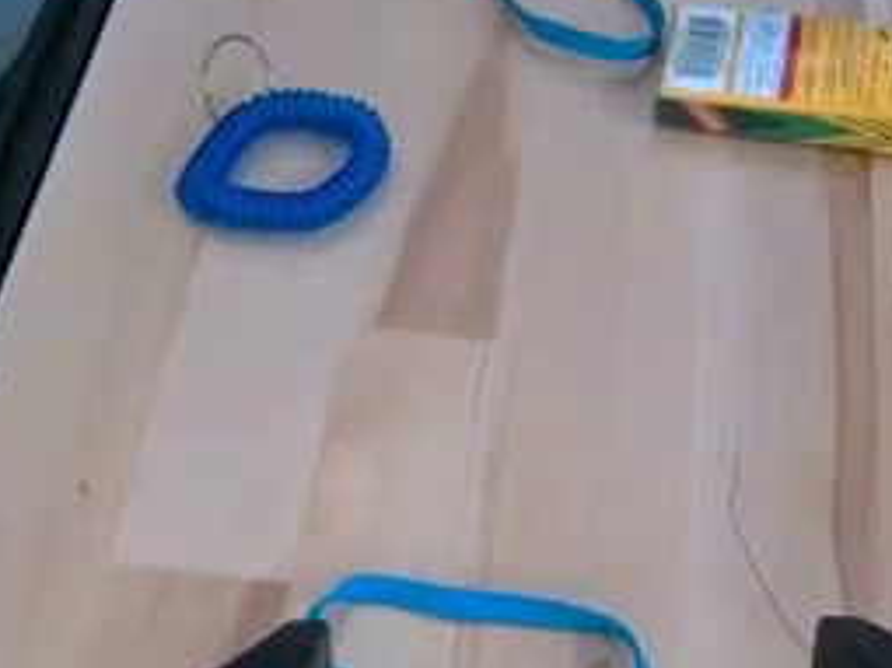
If the blue coil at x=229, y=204 were knocked straight sideways toward the closer of the photo's left and right edges, which edge would it head for, left or right?
Left.
Someone sees this photo reflected in a mirror. Which half, right or left, should they look at to find the blue coil?
Right.
